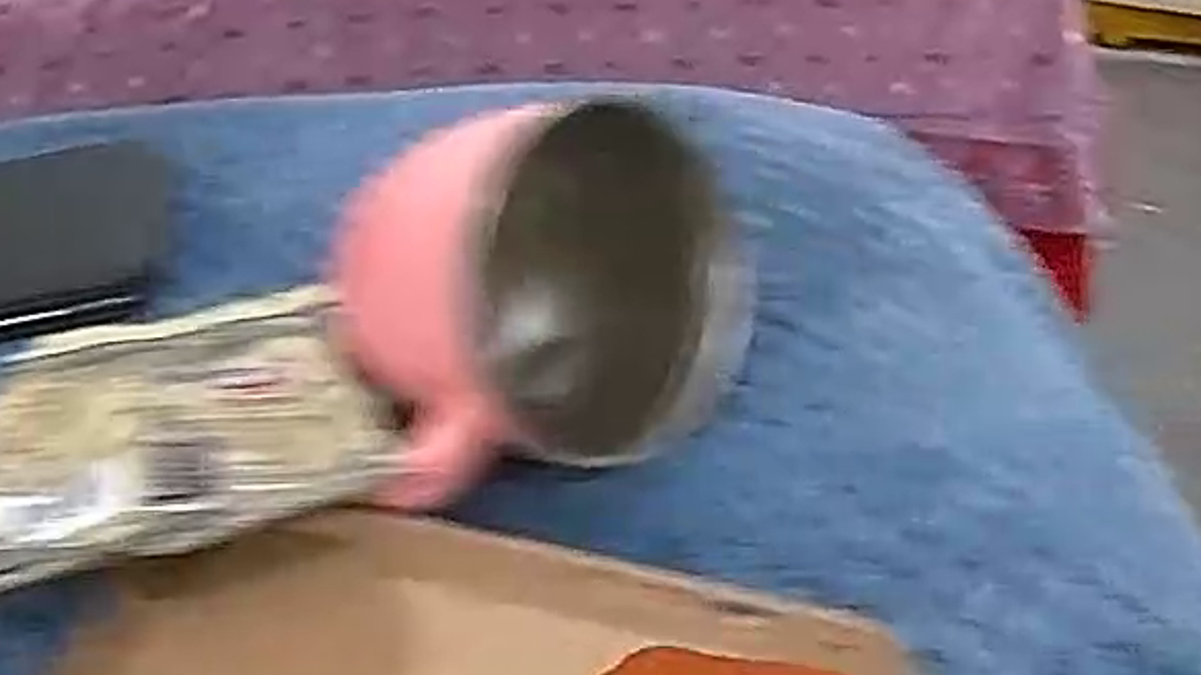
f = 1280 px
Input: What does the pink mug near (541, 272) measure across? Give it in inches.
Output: 3.6 inches
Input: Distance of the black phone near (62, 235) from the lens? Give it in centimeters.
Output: 31.3 centimeters
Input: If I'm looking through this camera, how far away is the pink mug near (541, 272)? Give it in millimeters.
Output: 301 millimeters
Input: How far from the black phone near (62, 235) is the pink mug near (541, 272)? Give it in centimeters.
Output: 14.8 centimeters
